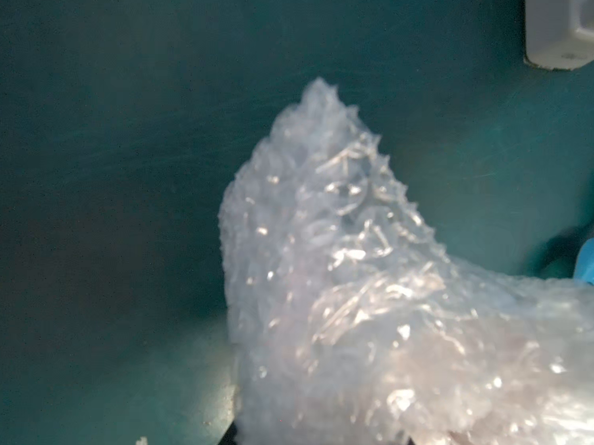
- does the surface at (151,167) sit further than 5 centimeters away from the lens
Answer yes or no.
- yes
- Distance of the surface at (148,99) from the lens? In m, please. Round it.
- 0.12 meters
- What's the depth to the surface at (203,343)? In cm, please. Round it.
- 13 centimeters
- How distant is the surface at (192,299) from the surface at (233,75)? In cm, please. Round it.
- 10 centimeters
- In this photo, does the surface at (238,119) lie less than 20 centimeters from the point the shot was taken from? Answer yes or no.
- yes
